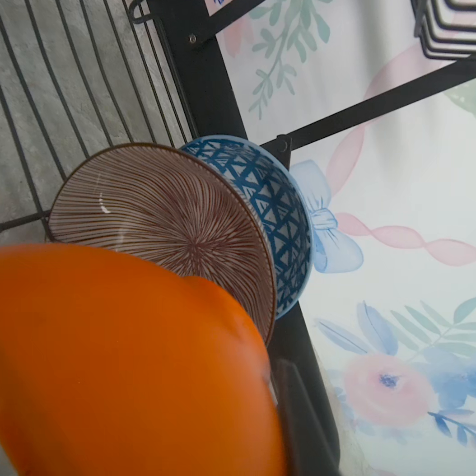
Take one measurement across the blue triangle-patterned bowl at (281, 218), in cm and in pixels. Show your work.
Real size ≈ 9.6 cm
Edges: (222, 135), (305, 285)
Size in pixels = √((305 - 222)² + (285 - 135)²) = 171 px
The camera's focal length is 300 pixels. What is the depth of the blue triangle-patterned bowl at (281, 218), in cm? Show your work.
Depth = focal length · real size / size in pixels = 300 · 9.6 / 171 = 16.8 cm
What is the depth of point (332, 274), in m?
0.38
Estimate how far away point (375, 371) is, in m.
0.43
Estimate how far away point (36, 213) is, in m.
0.16
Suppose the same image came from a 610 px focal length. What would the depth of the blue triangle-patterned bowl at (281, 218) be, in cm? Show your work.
Depth = focal length · real size / size in pixels = 610 · 9.6 / 171 = 34.2 cm
